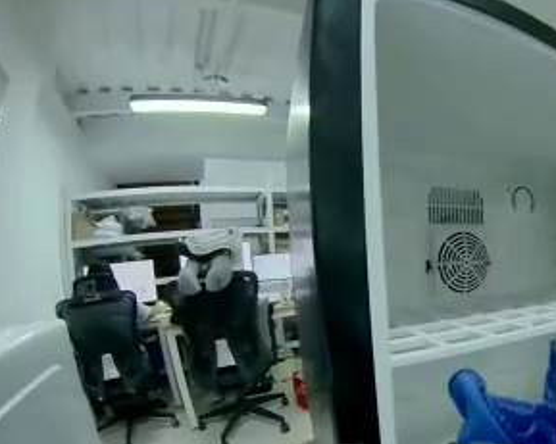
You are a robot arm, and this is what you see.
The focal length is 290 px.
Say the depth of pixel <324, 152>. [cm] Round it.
12 centimeters
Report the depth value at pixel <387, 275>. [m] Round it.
0.32 meters
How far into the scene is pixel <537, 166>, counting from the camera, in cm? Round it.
31 centimeters
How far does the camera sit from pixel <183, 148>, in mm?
3906 millimeters
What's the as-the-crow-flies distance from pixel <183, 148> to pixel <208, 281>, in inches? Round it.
108 inches
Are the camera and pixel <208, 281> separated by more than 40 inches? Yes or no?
Yes
